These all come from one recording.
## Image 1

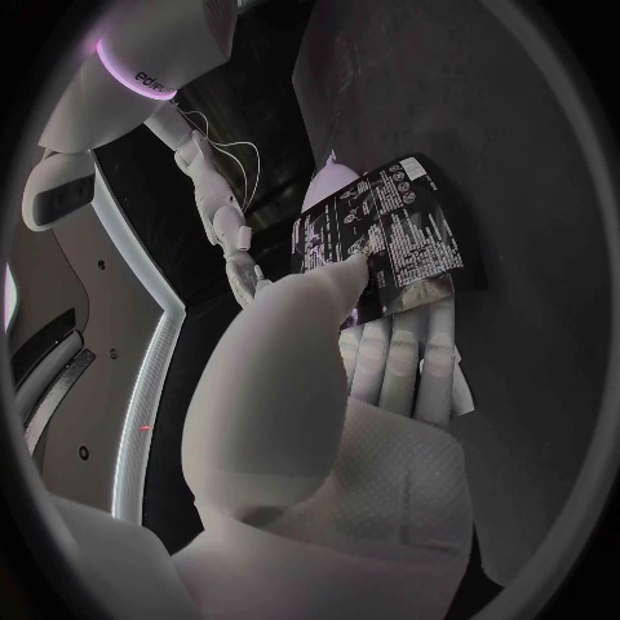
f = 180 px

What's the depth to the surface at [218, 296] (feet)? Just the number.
4.8

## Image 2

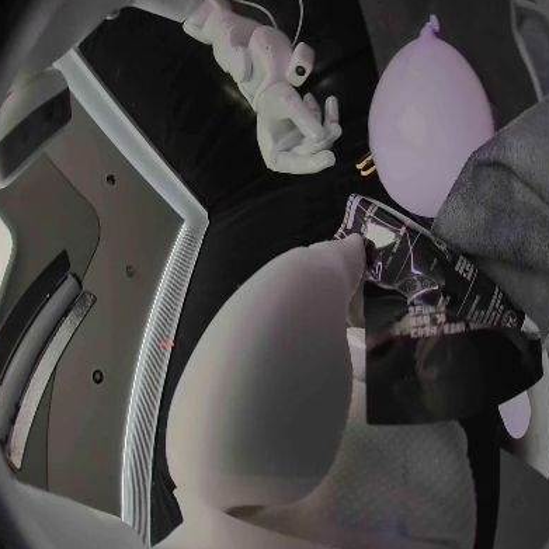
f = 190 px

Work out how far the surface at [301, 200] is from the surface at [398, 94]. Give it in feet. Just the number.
3.2

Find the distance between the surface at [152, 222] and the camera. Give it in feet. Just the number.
4.3

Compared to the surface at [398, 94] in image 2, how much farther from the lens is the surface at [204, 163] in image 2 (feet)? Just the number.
4.2

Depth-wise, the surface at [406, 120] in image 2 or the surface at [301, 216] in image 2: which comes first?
surface at [406, 120] in image 2

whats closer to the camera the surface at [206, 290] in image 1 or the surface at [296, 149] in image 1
surface at [296, 149] in image 1

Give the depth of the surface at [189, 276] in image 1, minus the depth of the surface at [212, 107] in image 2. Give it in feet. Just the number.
1.1

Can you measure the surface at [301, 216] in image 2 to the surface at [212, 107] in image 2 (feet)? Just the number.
2.9

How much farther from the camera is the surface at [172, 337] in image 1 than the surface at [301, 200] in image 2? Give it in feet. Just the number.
0.6

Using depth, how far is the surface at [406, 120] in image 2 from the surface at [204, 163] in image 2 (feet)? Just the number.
5.2

